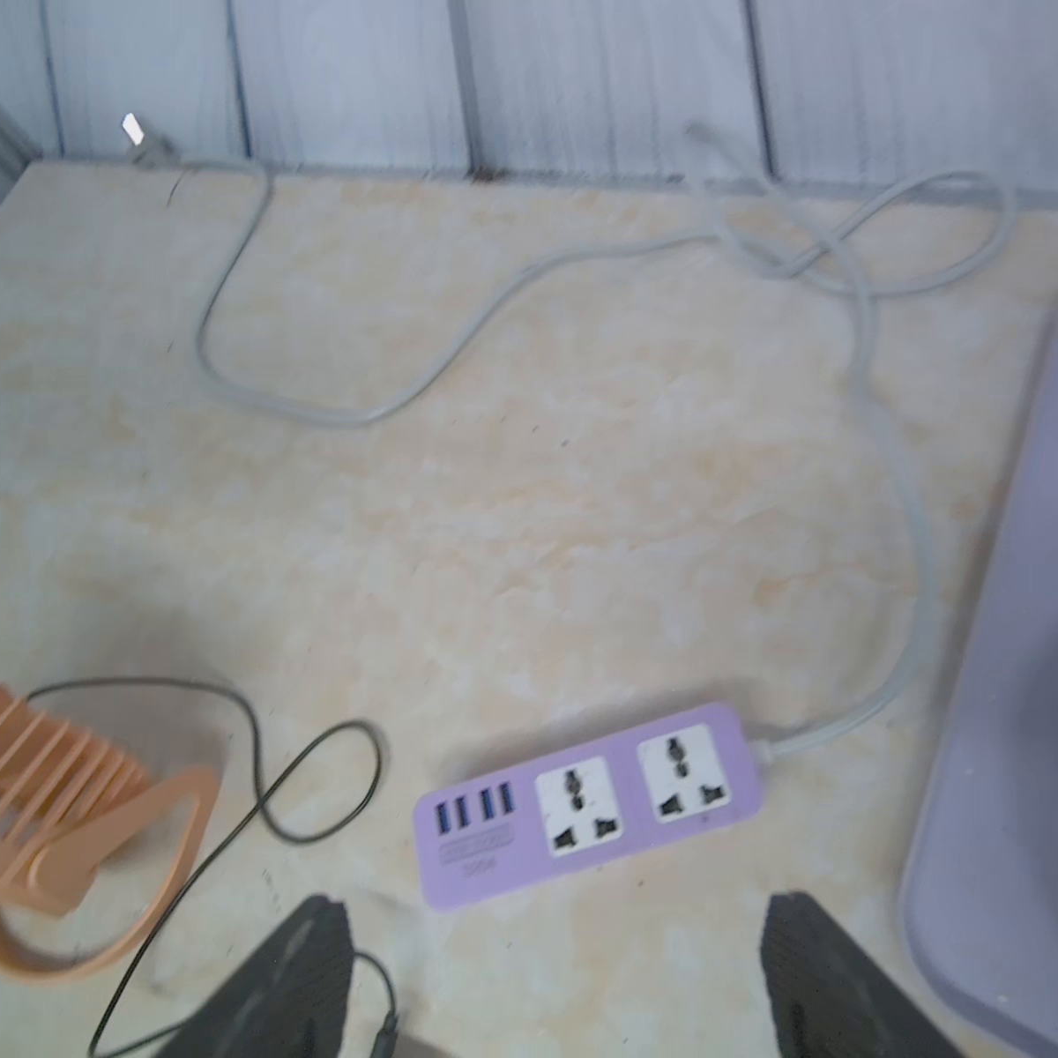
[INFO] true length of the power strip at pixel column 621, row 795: 15.4 cm.
